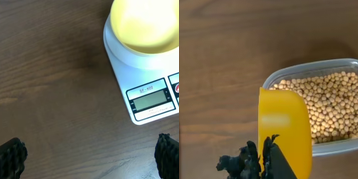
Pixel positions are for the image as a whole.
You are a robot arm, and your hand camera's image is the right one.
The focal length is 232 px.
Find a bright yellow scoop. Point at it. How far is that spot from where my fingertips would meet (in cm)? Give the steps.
Where the fingertips would meet: at (253, 166), depth ≈ 9.5 cm
Bright yellow scoop: at (284, 129), depth ≈ 12.0 cm
Ahead = object depth − fingertip depth = 12.0 − 9.5 = 2.5 cm
Right of the fingertips ≈ 1.6 cm
Down from the fingertips ≈ -1.0 cm
Straight-line distance = √(ahead² + right² + down²) = √(2.5² + 1.6² + (-1.0)²) = 3.1 cm
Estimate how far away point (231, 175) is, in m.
0.075
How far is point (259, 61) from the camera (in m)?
0.407
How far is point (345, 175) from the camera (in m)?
0.337
